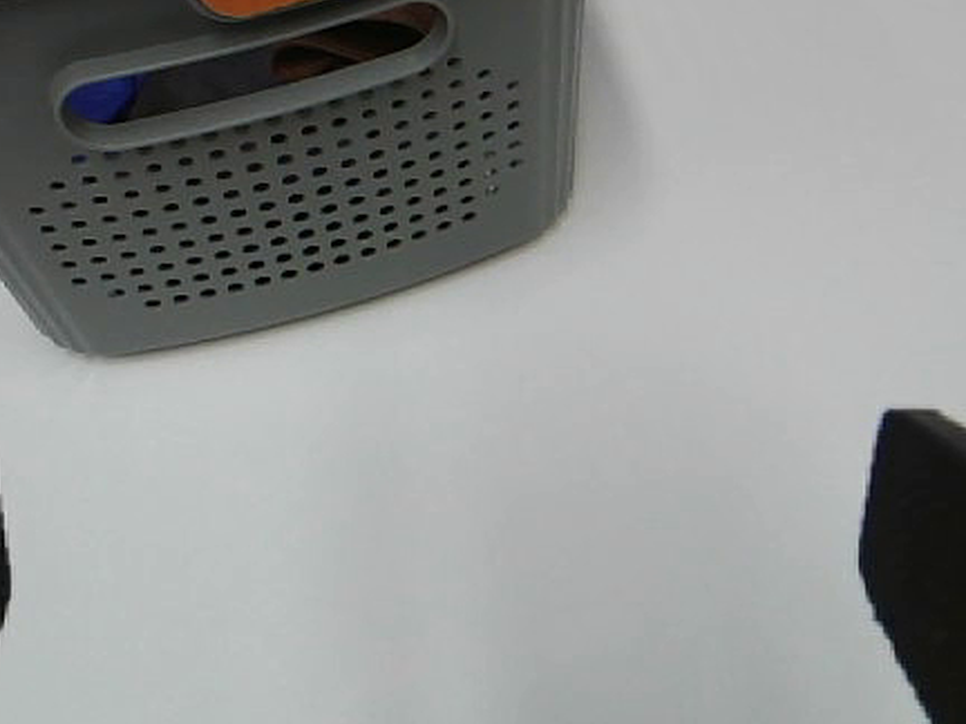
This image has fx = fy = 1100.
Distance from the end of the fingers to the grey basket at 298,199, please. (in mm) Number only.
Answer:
269
